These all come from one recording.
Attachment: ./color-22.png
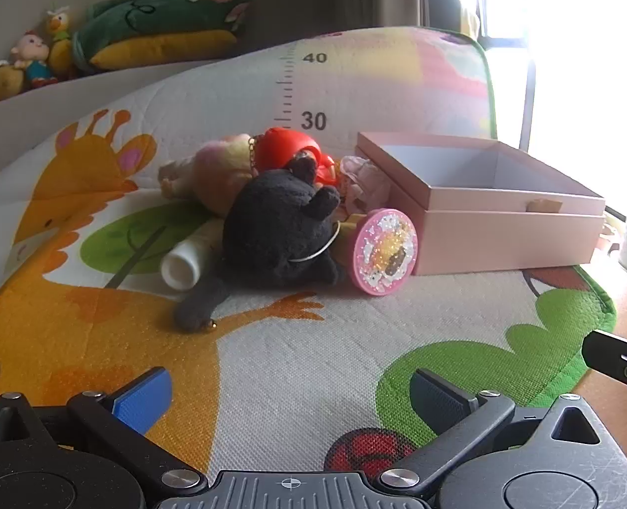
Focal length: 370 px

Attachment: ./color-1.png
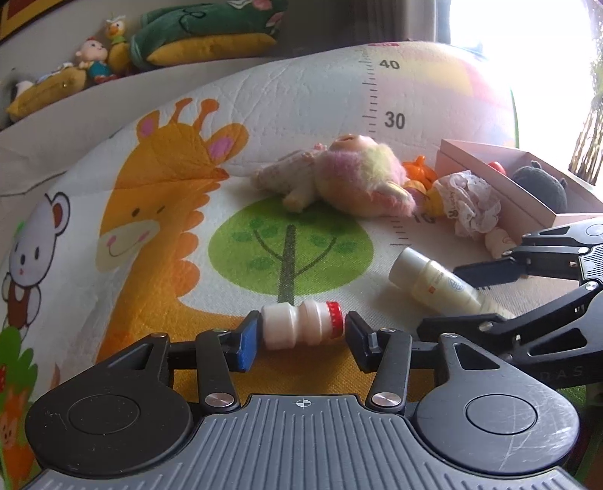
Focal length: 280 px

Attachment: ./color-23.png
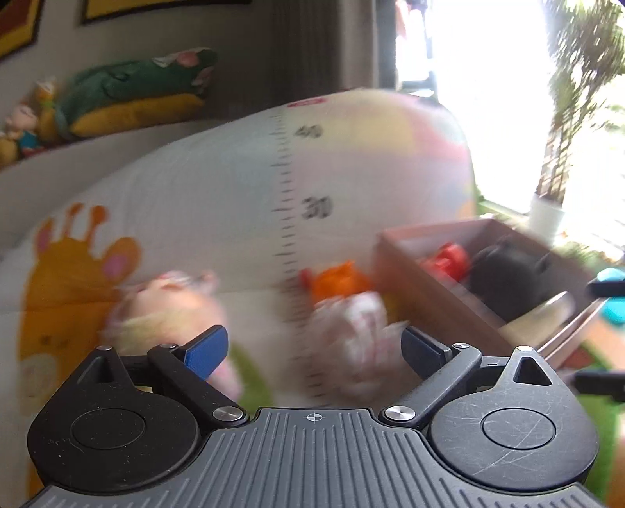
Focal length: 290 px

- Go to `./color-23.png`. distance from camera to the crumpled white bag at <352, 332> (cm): 18.4
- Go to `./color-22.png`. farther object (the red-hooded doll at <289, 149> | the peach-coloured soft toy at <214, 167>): peach-coloured soft toy
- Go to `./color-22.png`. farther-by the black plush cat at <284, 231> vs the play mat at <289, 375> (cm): 3.6
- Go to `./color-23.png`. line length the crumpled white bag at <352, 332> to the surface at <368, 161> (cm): 23.5
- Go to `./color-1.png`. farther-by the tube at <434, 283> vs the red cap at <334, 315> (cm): 2.4
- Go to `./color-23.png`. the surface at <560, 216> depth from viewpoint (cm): 123.6
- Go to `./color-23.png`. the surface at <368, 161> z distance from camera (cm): 34.4
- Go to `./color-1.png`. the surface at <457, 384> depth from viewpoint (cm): 6.0
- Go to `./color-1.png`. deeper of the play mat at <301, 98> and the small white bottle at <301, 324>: play mat
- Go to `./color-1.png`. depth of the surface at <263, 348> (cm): 15.3
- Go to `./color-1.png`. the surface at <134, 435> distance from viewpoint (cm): 4.3
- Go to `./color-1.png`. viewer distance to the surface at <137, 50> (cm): 66.4
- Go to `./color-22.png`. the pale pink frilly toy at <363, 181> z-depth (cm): 29.8
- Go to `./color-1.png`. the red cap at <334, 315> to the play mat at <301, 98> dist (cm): 30.9
